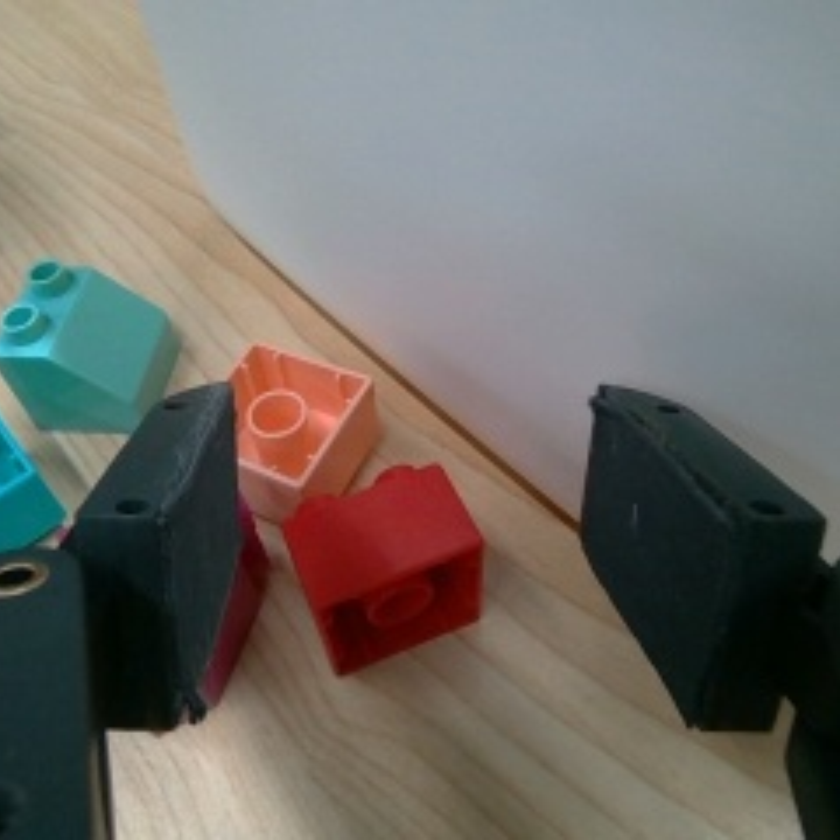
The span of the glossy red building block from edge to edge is 1.2 in.
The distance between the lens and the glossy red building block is 5.1 in.
